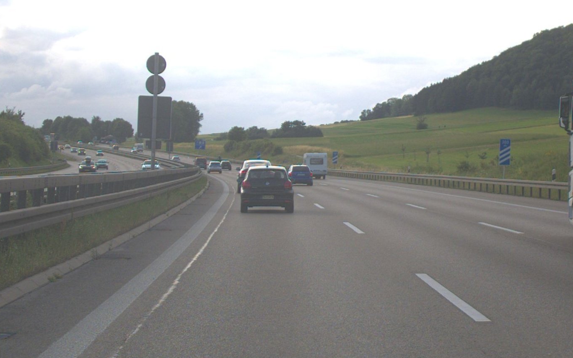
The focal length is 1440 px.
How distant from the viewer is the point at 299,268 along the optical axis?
21208 millimetres

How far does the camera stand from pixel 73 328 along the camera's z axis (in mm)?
13262

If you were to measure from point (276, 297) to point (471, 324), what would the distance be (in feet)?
10.8

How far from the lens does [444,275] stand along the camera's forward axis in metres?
19.9

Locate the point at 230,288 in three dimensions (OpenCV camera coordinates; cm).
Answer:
(-69, 134, 1772)

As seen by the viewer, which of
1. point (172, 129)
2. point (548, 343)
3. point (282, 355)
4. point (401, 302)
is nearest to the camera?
point (282, 355)

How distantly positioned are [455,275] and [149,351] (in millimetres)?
8756

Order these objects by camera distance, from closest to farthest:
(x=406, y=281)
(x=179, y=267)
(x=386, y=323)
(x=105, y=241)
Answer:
(x=386, y=323)
(x=406, y=281)
(x=179, y=267)
(x=105, y=241)

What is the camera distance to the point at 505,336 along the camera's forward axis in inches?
508

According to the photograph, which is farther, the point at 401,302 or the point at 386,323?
the point at 401,302

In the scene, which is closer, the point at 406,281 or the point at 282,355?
the point at 282,355

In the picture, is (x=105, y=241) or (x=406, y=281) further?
(x=105, y=241)

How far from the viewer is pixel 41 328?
1337cm

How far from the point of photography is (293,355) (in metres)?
11.6

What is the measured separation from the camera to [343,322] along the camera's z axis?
1404 cm

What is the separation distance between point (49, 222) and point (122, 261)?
1.86 metres

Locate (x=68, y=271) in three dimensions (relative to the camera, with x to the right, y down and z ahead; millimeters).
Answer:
(-2874, 1213, 18952)

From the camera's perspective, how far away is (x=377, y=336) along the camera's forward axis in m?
12.8

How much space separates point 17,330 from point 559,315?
5.44m

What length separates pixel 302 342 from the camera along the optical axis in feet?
40.6

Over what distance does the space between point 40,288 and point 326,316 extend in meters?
4.00

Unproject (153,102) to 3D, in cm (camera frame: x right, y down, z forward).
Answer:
(-502, -287, 5432)

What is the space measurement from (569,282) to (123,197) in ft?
41.5
